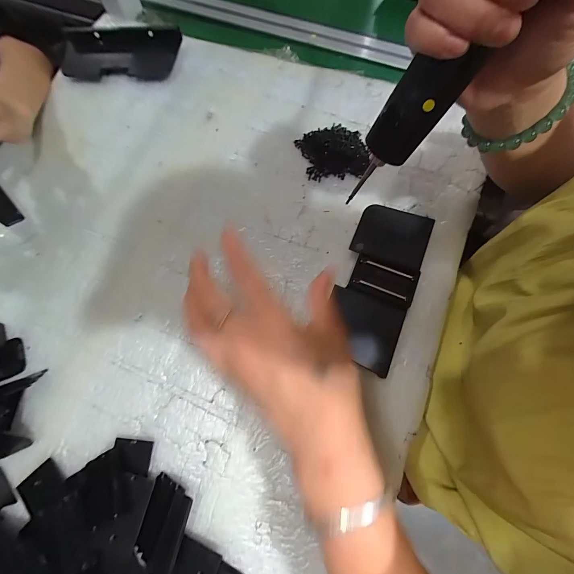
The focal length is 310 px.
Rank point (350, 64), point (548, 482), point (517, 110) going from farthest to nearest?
point (350, 64) > point (517, 110) > point (548, 482)

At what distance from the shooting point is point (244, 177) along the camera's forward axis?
370mm

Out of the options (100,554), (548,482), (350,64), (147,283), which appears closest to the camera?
(548,482)

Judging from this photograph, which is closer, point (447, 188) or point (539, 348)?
point (539, 348)

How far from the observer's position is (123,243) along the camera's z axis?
34.7 centimetres

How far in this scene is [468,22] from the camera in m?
0.142

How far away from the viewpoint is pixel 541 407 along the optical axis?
0.556 feet

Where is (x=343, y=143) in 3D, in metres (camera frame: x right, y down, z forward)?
(0.066, -0.168, 0.361)

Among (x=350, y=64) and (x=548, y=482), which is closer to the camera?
(x=548, y=482)

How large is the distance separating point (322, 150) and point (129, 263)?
0.255 meters

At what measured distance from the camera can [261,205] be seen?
1.162ft

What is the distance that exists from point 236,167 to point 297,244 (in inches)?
5.08

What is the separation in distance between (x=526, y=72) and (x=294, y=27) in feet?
1.279

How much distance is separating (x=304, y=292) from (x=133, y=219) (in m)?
0.214

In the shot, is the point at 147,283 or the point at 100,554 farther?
the point at 147,283

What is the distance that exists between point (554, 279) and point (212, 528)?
0.320 m

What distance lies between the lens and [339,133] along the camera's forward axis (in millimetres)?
368

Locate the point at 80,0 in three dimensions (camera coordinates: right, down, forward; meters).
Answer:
(-0.354, -0.491, 0.529)

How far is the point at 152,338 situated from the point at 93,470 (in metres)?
0.120

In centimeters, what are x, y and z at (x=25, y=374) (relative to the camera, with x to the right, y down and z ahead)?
(-25.8, 8.7, 30.5)

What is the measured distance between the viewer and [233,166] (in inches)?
14.72

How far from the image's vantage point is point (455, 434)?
0.274 meters

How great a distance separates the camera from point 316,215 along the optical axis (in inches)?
13.64
